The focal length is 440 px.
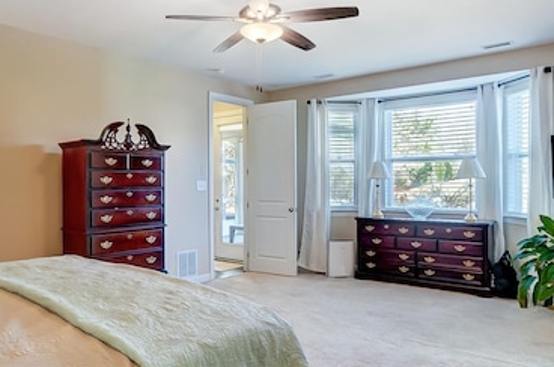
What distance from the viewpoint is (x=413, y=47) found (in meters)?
4.53

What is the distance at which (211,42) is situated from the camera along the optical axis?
406cm

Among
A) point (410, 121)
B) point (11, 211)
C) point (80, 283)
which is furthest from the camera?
point (410, 121)

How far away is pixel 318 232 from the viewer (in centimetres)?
593

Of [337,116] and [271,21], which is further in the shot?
[337,116]

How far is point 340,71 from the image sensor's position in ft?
17.9

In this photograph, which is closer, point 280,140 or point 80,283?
point 80,283

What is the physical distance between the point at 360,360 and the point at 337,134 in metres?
3.67

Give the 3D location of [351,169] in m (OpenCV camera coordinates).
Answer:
(0.98, -0.20, 6.14)

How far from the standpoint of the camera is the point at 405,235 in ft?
17.5

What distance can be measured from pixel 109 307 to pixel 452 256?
432cm

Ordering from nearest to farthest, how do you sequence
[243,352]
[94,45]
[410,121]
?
[243,352] < [94,45] < [410,121]

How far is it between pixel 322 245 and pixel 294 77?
2235mm

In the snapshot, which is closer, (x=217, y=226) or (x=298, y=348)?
(x=298, y=348)

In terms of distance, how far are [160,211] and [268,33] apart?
6.33ft

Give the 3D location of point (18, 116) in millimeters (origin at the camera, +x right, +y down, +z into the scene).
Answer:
(-2207, -573, 3483)

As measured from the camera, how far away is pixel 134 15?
334 centimetres

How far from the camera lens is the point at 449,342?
342 cm

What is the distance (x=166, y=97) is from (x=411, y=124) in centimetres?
317

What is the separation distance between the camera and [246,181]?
6080 millimetres

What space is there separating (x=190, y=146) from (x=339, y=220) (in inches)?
92.9

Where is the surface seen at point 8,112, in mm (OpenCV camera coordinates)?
(-2257, -602, 3415)

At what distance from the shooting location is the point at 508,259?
495 cm
